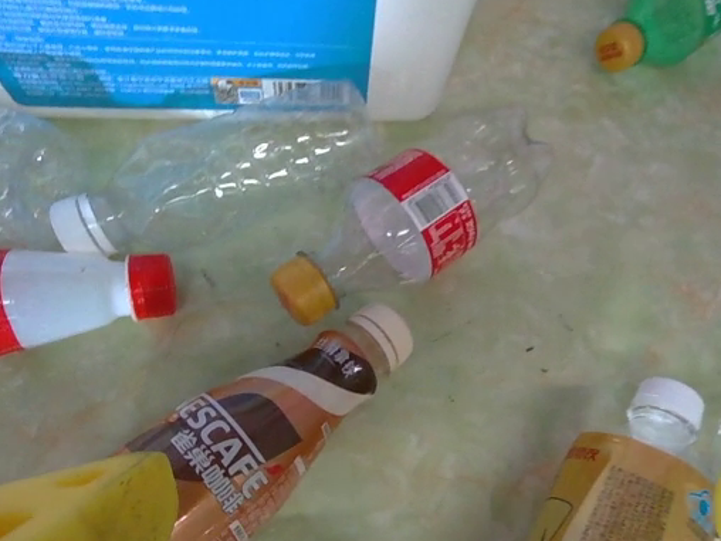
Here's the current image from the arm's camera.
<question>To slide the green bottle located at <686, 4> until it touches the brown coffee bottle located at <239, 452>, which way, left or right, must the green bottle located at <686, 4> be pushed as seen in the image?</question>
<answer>left</answer>
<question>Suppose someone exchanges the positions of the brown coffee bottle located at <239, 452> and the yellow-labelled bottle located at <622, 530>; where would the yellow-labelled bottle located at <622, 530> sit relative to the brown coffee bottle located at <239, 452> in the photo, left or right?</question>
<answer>left</answer>
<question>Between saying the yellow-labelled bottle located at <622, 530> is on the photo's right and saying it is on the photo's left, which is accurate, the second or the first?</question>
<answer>the first</answer>
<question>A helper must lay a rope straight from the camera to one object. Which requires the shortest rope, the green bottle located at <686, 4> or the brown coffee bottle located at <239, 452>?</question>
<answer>the brown coffee bottle</answer>
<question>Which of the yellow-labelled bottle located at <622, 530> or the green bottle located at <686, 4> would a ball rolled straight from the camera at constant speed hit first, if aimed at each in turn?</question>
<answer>the yellow-labelled bottle</answer>
